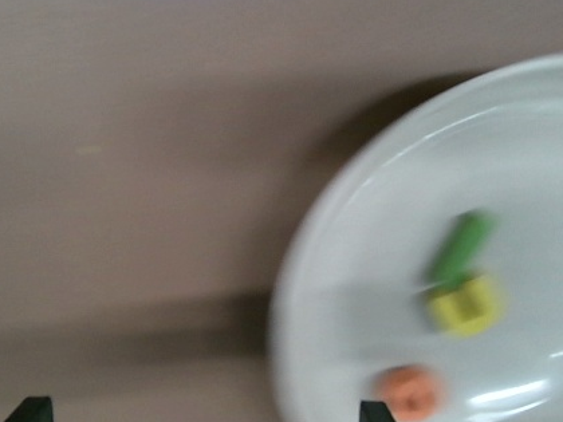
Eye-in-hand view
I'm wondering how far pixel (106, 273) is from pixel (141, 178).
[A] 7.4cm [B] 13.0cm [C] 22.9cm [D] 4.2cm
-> [D]
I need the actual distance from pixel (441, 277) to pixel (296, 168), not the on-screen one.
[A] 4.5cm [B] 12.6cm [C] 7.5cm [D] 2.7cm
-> [C]
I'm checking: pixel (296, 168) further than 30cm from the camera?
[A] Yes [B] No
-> [B]
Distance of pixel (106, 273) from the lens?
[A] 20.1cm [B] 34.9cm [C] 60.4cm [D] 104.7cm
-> [A]
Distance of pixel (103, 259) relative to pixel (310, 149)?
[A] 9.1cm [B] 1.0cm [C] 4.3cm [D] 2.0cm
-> [A]
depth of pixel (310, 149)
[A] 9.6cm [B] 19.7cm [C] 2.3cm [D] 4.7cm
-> [B]
